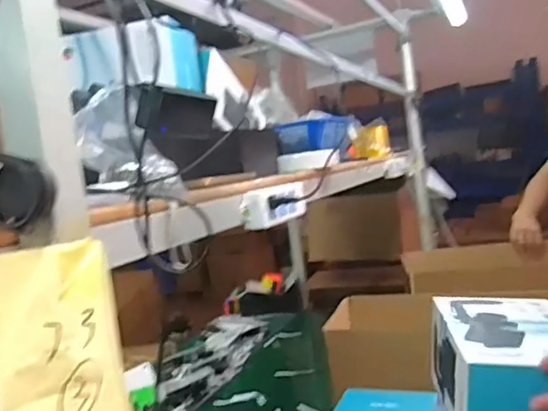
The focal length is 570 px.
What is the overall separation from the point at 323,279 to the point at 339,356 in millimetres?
1743

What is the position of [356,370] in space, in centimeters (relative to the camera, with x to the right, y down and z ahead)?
(15.3, 30.9, 106.3)

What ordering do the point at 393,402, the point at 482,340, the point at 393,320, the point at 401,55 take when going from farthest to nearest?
the point at 401,55
the point at 393,320
the point at 393,402
the point at 482,340

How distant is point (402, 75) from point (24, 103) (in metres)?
2.06

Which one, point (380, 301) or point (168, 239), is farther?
point (380, 301)

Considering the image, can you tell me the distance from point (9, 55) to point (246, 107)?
26.16 inches

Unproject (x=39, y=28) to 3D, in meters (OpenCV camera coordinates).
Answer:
(-0.174, -0.131, 0.419)

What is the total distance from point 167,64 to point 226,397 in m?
1.13

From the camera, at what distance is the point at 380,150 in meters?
1.75

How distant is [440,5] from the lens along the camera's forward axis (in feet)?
6.98

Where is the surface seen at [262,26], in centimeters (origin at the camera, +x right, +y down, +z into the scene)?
(-1.8, -27.0, 86.0)

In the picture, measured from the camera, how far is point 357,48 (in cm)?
233.8

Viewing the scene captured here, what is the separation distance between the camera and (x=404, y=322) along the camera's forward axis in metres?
1.32

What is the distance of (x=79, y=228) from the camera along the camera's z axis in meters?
0.44

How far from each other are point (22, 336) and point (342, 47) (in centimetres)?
215.7

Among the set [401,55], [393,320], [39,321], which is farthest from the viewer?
[401,55]

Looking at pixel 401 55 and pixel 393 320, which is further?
pixel 401 55

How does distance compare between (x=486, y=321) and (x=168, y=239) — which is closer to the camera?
(x=168, y=239)

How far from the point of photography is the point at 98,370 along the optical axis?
1.371ft

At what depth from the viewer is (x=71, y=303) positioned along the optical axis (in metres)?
0.41

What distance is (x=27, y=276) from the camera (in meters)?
0.39

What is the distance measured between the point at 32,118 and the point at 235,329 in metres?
1.79

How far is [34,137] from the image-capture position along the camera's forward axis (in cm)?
41.5
